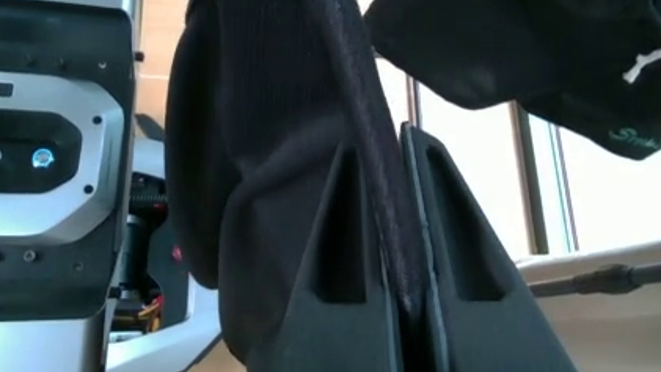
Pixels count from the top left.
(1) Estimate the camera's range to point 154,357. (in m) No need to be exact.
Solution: I'd say 0.96 m.
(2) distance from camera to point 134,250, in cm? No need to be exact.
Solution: It's 105 cm away.
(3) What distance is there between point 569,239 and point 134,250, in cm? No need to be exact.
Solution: The distance is about 118 cm.
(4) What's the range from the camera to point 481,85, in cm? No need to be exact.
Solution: Approximately 76 cm.
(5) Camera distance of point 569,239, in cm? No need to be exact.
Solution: 146 cm.
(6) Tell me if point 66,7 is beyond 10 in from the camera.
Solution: Yes.
